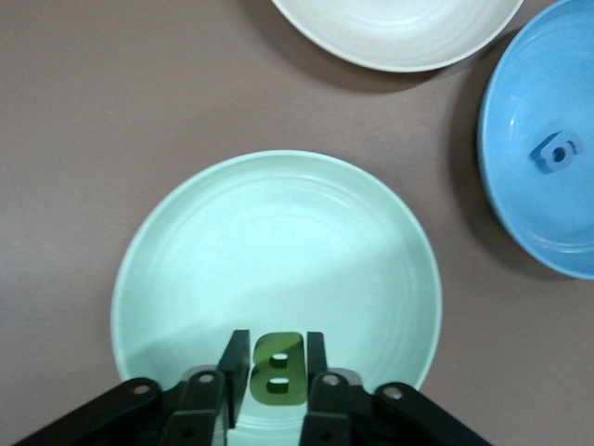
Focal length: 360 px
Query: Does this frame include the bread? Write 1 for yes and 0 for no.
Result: 0
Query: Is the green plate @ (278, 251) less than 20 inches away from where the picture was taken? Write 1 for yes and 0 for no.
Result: 1
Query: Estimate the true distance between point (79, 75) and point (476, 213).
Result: roughly 11.1 inches
